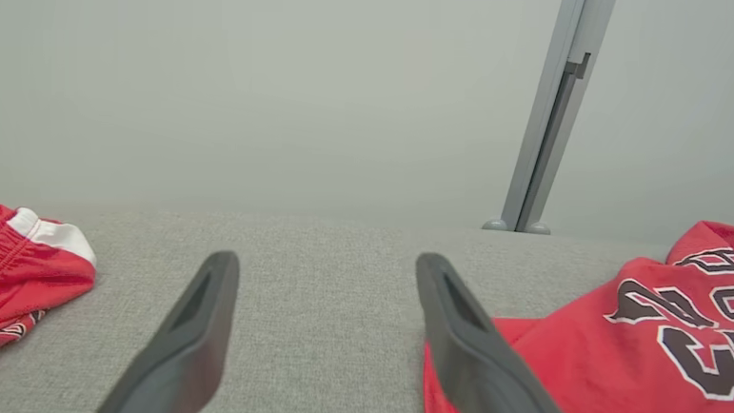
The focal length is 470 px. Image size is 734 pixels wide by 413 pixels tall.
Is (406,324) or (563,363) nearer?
(563,363)

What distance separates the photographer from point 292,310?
0.973 ft

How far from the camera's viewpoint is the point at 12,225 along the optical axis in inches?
10.67

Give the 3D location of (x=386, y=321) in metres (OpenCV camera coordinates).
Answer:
(0.012, 0.074, 0.296)

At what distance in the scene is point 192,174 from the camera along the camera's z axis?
725 millimetres

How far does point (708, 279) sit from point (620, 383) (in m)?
0.136

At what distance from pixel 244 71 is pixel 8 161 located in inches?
16.39

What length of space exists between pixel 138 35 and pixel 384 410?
61.6 cm

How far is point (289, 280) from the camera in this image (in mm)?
328

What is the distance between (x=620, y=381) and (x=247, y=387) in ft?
0.625

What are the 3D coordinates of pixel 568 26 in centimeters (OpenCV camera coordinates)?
(26.7, -23.9, 64.9)

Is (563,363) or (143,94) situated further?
(143,94)

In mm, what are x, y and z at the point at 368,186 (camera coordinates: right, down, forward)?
(2, -29, 737)

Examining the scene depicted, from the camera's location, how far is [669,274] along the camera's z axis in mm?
322

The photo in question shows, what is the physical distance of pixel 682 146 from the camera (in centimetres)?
71.4

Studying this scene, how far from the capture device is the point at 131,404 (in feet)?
0.208

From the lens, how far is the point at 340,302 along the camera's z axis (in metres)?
0.309

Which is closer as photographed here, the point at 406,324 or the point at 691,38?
the point at 406,324

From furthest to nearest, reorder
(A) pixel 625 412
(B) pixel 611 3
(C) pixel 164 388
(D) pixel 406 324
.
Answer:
(B) pixel 611 3
(D) pixel 406 324
(A) pixel 625 412
(C) pixel 164 388

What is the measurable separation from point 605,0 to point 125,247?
0.642 m

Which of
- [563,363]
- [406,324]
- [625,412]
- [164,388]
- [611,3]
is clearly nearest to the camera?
[164,388]

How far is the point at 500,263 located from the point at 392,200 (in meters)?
0.372

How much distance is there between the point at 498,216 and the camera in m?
0.765
